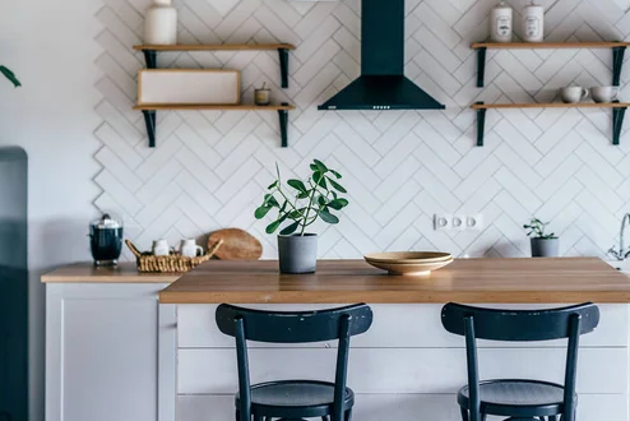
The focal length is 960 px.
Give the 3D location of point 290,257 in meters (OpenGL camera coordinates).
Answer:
(-0.09, -0.17, -3.53)

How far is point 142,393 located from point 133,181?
1174mm

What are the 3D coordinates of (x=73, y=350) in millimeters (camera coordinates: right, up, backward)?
(-1221, -705, -4853)

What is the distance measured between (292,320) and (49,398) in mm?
2426

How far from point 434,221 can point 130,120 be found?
1757 millimetres

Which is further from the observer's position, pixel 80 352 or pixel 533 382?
pixel 80 352

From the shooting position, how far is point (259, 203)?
5.25 metres

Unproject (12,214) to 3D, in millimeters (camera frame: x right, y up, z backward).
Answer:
(-1581, -23, -5004)

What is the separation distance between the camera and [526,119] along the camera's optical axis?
5.19 m

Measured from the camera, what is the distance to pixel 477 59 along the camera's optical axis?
16.9 feet

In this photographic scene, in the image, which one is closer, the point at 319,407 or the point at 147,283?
the point at 319,407

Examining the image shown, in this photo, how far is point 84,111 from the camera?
5.26 m

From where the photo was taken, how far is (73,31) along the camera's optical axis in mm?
5243

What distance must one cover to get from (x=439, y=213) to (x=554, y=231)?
2.06 feet

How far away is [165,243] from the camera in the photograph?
501cm

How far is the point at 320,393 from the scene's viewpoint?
314 centimetres

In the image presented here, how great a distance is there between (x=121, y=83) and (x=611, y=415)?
3179mm

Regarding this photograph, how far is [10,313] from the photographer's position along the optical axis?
4989 millimetres

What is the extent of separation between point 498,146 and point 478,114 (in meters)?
0.22

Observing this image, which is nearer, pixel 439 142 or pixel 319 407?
pixel 319 407

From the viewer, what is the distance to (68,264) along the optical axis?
5.25 metres
